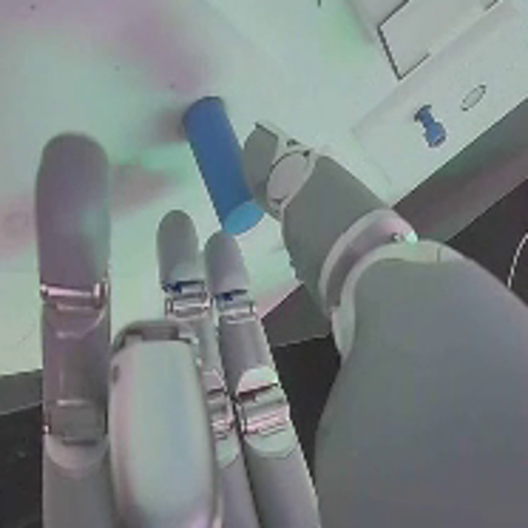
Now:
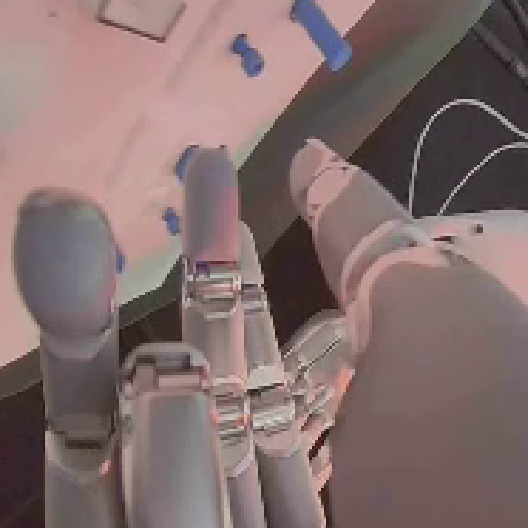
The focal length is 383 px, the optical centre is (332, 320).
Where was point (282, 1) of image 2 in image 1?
[465, 86]
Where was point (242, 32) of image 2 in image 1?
[430, 103]
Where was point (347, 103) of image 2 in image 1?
[449, 203]
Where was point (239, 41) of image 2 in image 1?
[425, 110]
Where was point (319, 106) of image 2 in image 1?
[432, 199]
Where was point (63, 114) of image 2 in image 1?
[276, 112]
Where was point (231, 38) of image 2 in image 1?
[421, 104]
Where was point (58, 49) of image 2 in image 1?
[307, 41]
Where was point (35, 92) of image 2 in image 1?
[269, 72]
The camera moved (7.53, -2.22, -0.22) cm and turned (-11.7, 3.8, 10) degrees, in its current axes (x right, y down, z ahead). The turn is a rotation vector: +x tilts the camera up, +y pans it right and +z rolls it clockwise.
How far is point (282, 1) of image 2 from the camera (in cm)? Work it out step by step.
Same point in image 1: (465, 86)
Lens distortion: too large to triangulate
Depth ≈ 20.1 cm
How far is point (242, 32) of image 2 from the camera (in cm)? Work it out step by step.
Same point in image 1: (430, 103)
Lens distortion: too large to triangulate
Depth ≈ 19.9 cm
